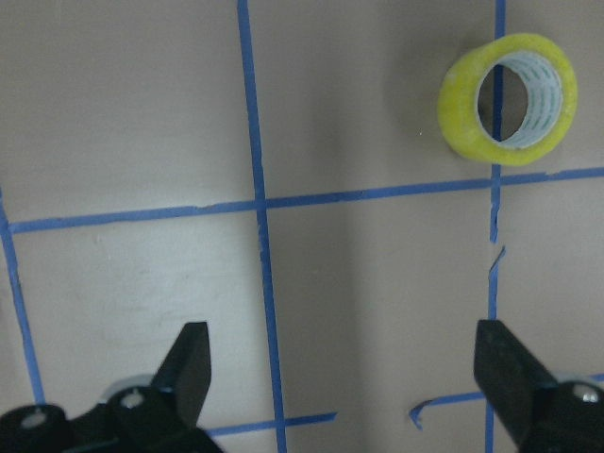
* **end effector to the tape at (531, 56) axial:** 0.26 meters
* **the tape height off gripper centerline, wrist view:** up 0.14 meters
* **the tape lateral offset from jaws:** right 0.18 meters
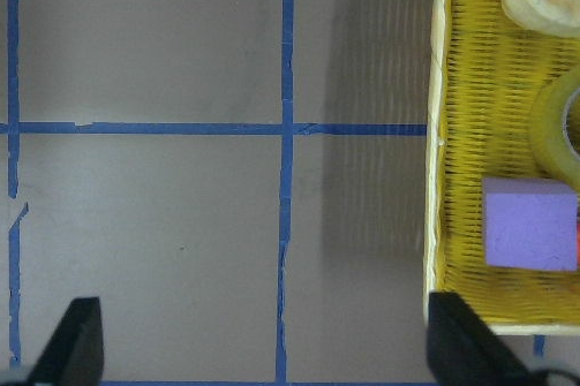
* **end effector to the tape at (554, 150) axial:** 0.26 meters
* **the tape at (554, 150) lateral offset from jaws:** right 0.25 meters
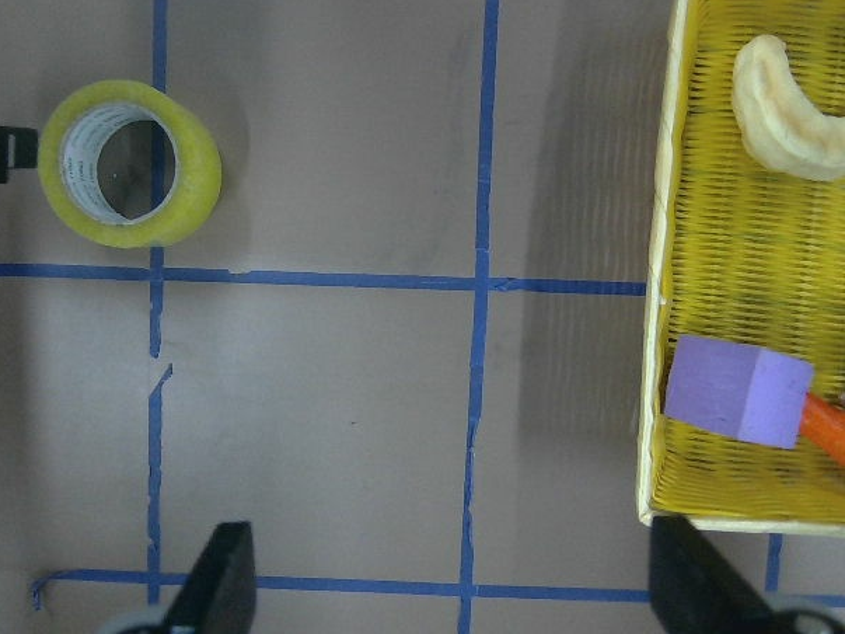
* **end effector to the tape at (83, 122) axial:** 0.29 meters
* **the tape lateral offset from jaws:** left 0.23 meters
